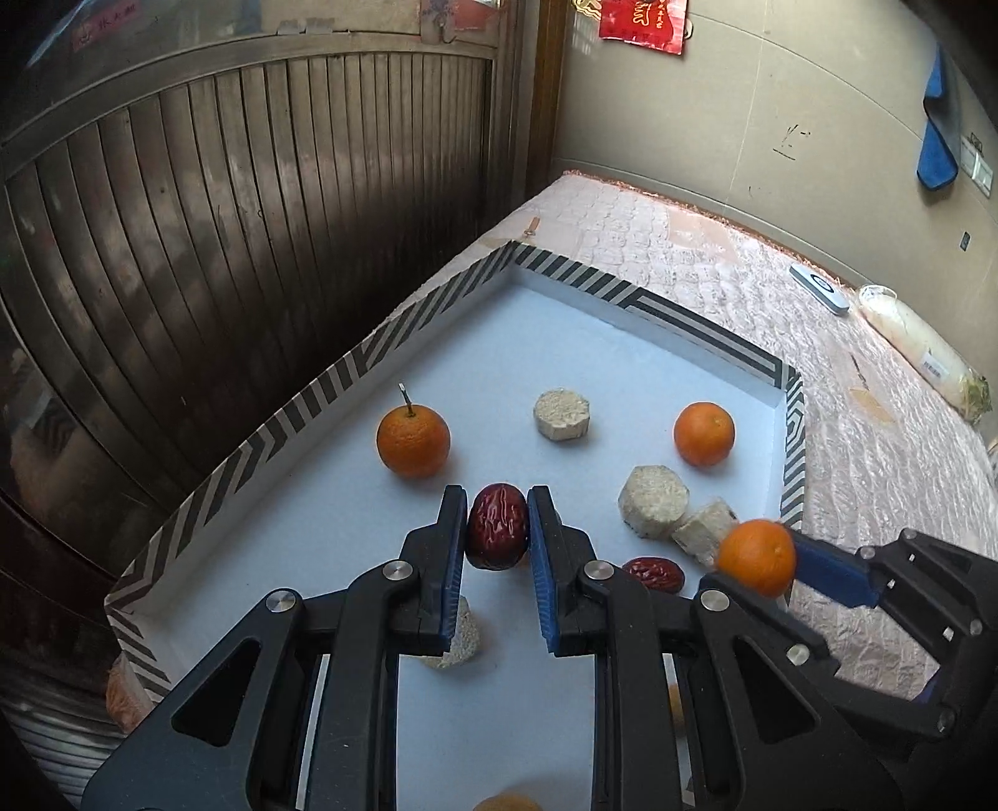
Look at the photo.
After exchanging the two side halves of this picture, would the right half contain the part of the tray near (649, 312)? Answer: no
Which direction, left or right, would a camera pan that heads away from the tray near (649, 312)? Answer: left
